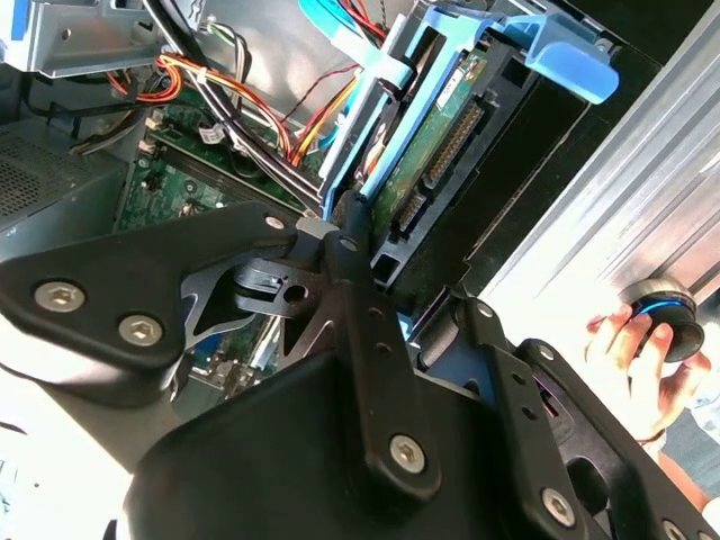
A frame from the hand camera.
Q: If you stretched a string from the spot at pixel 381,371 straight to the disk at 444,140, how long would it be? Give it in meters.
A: 0.079
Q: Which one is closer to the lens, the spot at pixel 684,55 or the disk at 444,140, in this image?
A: disk at 444,140
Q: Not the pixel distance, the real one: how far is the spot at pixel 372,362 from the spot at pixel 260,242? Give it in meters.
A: 0.042
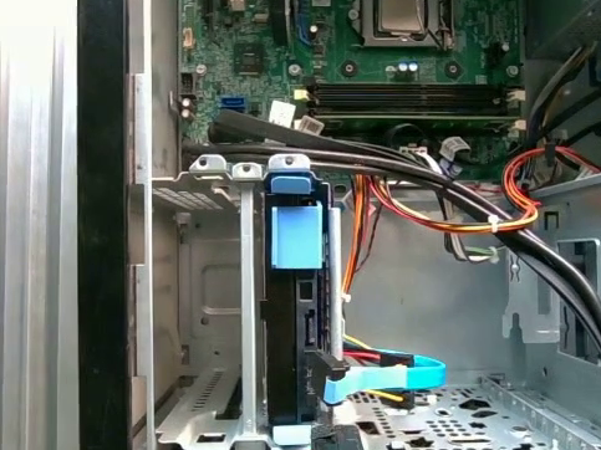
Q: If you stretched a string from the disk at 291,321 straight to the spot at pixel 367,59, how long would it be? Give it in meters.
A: 0.223
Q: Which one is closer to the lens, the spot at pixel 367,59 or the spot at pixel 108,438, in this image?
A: spot at pixel 108,438
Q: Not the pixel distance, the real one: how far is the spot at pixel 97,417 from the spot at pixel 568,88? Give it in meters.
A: 0.366
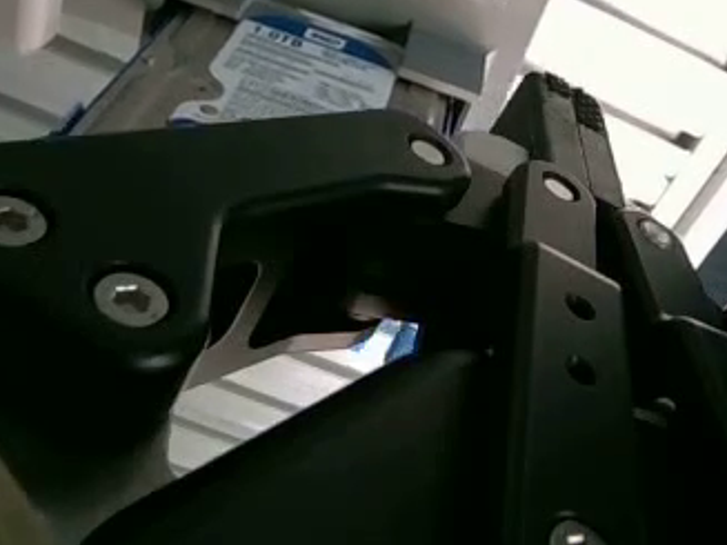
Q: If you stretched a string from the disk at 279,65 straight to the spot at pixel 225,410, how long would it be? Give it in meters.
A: 0.251
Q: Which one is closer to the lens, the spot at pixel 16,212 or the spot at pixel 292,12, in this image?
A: spot at pixel 16,212
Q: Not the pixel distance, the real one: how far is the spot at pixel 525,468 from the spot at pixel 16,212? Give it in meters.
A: 0.050
